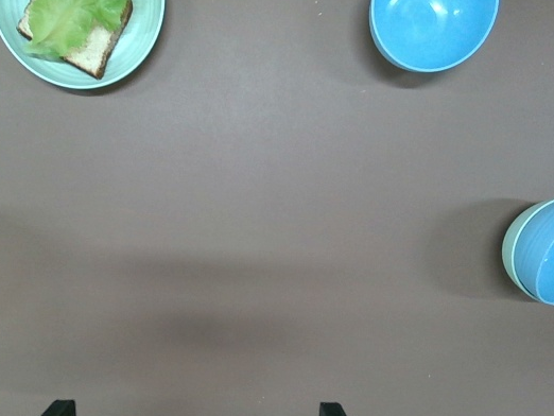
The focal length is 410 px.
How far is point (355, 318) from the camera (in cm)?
55.7
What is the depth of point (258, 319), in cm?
55.8
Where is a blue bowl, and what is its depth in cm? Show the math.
Location: (538, 243)
Edge pixels: (537, 210), (537, 299)
Span in the image = 299 - 210 = 89 px
Physical span ≈ 10.3 cm
Depth = focal length × physical span / span in the image = 410 × 10.3 / 89 = 47.4 cm
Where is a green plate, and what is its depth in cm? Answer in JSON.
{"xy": [140, 34], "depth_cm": 47.8}
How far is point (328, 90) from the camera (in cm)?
49.6
